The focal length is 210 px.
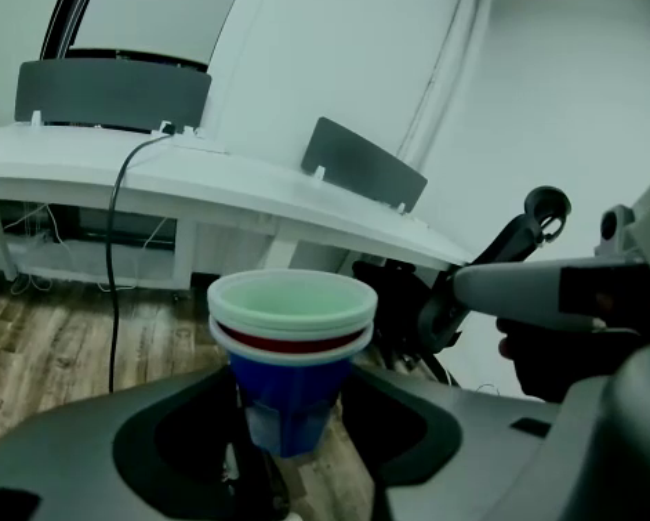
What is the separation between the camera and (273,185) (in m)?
0.387

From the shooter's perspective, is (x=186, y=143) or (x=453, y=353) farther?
(x=453, y=353)

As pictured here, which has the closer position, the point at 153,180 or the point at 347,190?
the point at 153,180

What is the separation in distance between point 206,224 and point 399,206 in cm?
106.4

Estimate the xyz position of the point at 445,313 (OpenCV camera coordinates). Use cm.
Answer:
(49.6, 21.0, 80.5)

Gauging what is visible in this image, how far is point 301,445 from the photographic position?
0.082 meters

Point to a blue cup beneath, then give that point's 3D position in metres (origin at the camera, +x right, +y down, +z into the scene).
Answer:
(289,390), at (-0.012, 0.047, 0.066)

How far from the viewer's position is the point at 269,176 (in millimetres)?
487

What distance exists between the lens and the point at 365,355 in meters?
1.182

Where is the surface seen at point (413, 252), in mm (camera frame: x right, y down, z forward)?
(245, -23, 570)

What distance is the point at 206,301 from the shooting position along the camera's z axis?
969mm

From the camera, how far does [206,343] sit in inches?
30.82

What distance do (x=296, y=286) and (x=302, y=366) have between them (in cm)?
4.4

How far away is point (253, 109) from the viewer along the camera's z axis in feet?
2.299

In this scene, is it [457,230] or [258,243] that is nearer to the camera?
[258,243]

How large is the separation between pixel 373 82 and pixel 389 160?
40.5cm

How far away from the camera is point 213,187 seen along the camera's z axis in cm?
24.3

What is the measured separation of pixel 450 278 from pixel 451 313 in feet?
0.562
